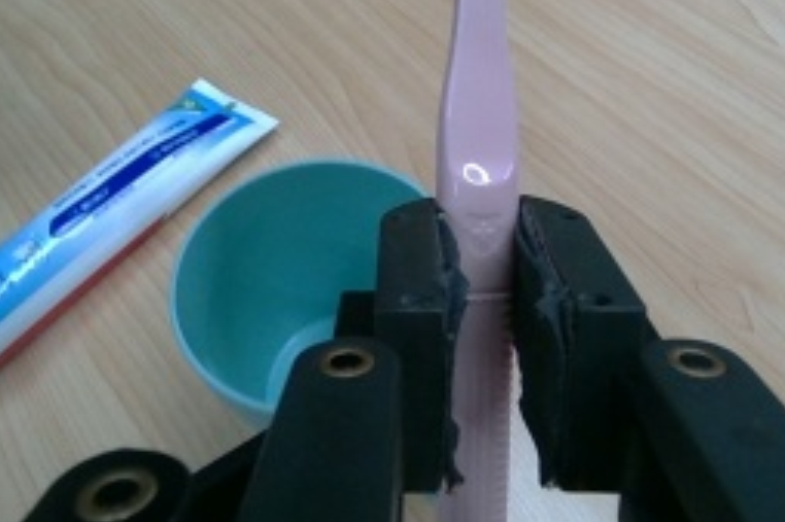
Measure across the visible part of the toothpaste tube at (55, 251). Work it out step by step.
Real size ≈ 3.7 cm
Opposite edges: (31, 221), (86, 288)
Apparent size = √((86 - 31)² + (288 - 221)²) = 87 px
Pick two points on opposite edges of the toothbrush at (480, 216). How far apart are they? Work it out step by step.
Real size ≈ 1.0 cm
Opposite edges: (445, 216), (513, 216)
Apparent size = 513 - 445 = 68 px
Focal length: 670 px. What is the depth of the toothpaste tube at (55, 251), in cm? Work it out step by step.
Depth = focal length × real size / apparent size = 670 × 3.7 / 87 = 28.5 cm
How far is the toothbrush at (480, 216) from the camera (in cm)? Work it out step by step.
Depth = focal length × real size / apparent size = 670 × 1.0 / 68 = 9.9 cm
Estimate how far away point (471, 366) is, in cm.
10.5
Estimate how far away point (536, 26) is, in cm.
41.0
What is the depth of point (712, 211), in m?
0.330
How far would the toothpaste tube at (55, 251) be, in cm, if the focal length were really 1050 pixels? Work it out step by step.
Depth = focal length × real size / apparent size = 1050 × 3.7 / 87 = 44.7 cm
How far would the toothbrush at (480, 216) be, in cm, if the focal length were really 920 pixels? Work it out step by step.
Depth = focal length × real size / apparent size = 920 × 1.0 / 68 = 13.5 cm
